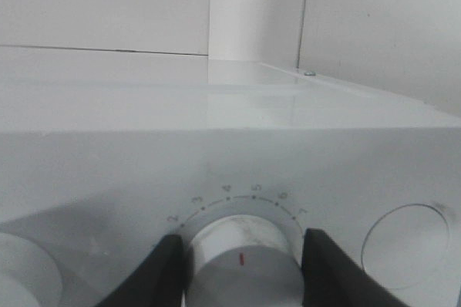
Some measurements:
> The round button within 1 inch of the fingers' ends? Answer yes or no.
No.
